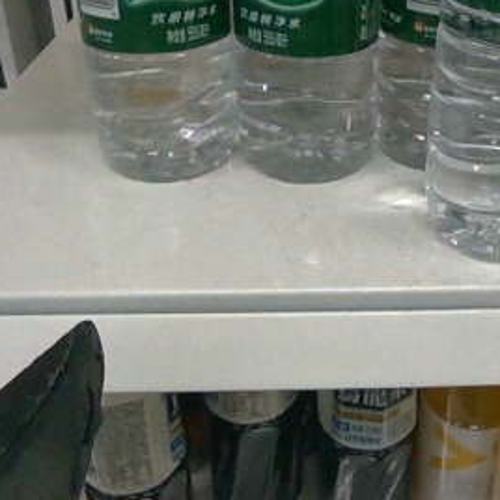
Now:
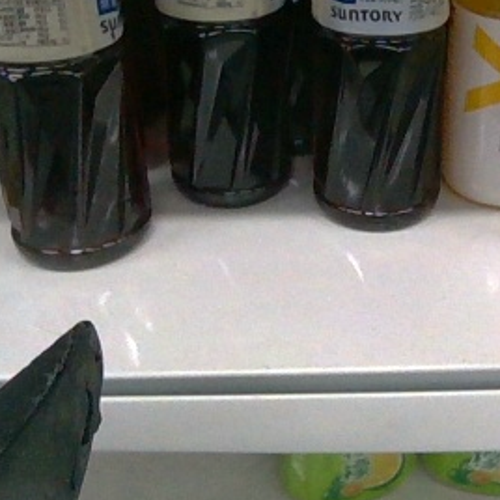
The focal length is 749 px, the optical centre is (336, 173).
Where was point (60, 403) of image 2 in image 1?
on the gripper
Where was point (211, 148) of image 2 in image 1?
[243, 490]
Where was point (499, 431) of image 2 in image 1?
out of view
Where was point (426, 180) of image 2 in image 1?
out of view
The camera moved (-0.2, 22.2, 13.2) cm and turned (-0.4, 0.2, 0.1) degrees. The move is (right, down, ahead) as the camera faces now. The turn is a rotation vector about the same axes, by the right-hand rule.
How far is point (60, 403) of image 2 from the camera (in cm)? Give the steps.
Match in image 1: it moves with the camera, so can't triangulate
Depth by eye ≈ 8.5 cm
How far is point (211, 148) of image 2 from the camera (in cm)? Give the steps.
Match in image 1: (243, 490)
Lens distortion: small
Without the rotation = (243, 490) rotated by (0.4, -0.2, -0.1) degrees = (241, 484)
Disparity in y = 484 - 148 = 336 px
Pixels from centre = 484 - 173 = 311 px
Depth = (focal length * move down - pixels from centre * move ahead) / disparity = (749 * 22.2 - 311 * 13.2) / 336 = (16627.8 - 4105.2) / 336 = 12522.6 / 336 = 37.3 cm
